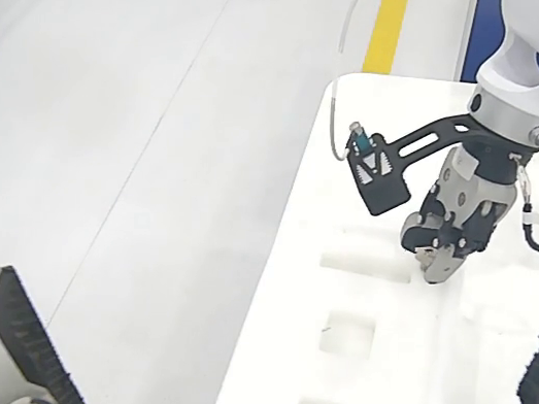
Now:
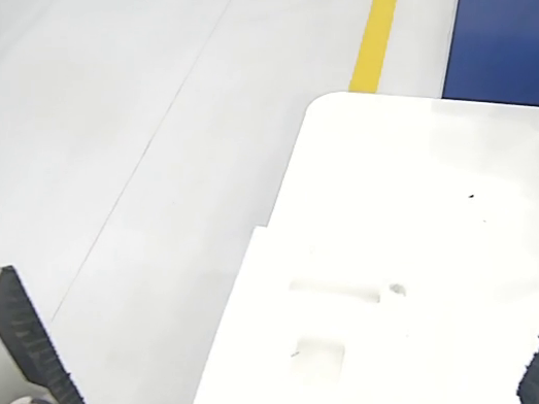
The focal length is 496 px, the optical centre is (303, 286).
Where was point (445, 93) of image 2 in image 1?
[463, 75]
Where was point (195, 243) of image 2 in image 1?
[206, 222]
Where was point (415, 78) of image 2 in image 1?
[431, 59]
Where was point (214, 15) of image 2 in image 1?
out of view
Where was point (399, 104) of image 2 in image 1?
[415, 86]
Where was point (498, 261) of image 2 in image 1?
[514, 246]
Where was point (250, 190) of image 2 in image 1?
[262, 169]
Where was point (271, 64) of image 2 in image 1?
[284, 41]
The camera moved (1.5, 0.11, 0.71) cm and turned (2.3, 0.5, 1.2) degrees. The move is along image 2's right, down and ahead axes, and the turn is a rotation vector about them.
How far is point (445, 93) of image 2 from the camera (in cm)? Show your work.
In image 1: (463, 75)
Lens distortion: small
Corrected for the turn = (463, 75) rotated by (-2.3, -0.5, -1.2) degrees = (452, 95)
Parallax in x = 452 − 445 = 7 px, too small to triangulate
Estimated depth ≈ 80.5 cm
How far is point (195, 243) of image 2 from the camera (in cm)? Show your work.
In image 1: (206, 222)
Lens distortion: small
Corrected for the turn = (206, 222) rotated by (-2.3, -0.5, -1.2) degrees = (201, 244)
Parallax in x = 201 − 195 = 6 px, too small to triangulate
Estimated depth ≈ 136.9 cm
